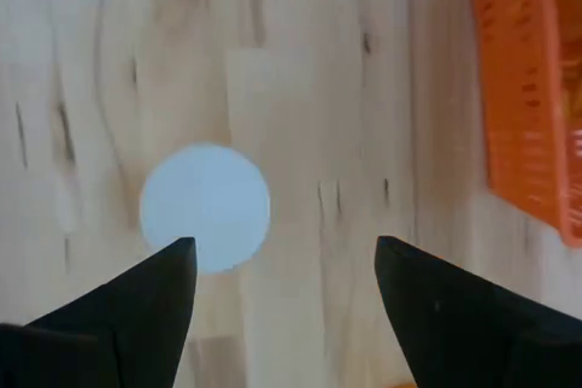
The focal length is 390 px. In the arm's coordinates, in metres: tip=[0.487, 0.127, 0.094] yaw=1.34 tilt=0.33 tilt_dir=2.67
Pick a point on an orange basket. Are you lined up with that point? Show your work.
Orange basket: pixel (558, 63)
Spot straight below the gripper: (260, 219)
Offset right in the image: about 0.112 m
Offset up in the image: about 0.065 m
Image right, in the arm's axes = (cos(yaw), sin(yaw)) = (cos(1.34), sin(1.34)) = (0.229, 0.973)
Image up, in the arm's axes = (-sin(yaw), cos(yaw)) = (-0.973, 0.229)
Move = offset right * image right + offset up * image up = 0.112 * (0.229, 0.973) + 0.065 * (-0.973, 0.229) = (-0.038, 0.124) m
New position = tip + move = (0.487, 0.127) + (-0.038, 0.124) = (0.449, 0.251) m
Length of the move = sqrt((-0.038)^2 + 0.124^2) = 0.130 m
Lined up (within 0.02 m)? 0.130 >= 0.02, so no
